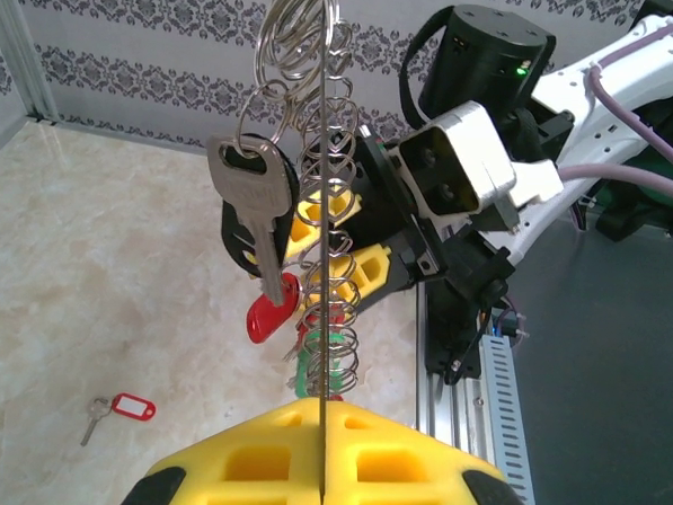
- How long would a straight line from point 546,218 to the desk at pixel 70,269 be? No need to be exact.
- Approx. 599 millimetres.
- how far away is the desk at pixel 70,269 from the camera in this shot
No need to be exact.
- Approx. 583 millimetres.
- Give me the difference in range between point 598,393 and point 282,164, the first being farther. No need to be exact.
- Approx. 431 millimetres.
- How far off is point 11,417 from whoever took this picture? No need to be exact.
- Approx. 450 millimetres.
- For this image, determine the depth of point 546,218. No need to be exact.
- Approx. 492 millimetres.
- Checking: how far is point 114,463 from point 598,393? No need to be exact.
- Approx. 588 millimetres.
- Say the depth of point 667,397. No need to be exact.
- Approx. 595 millimetres.
